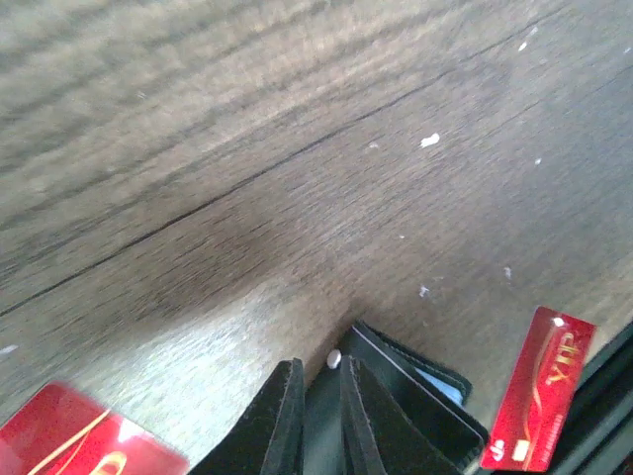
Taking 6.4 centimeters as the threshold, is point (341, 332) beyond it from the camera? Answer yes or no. yes
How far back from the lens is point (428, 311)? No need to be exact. 16 centimeters
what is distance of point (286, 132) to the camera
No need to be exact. 13 centimeters
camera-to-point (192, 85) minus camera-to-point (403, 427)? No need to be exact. 5 centimeters
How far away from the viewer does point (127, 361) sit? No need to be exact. 12 centimeters
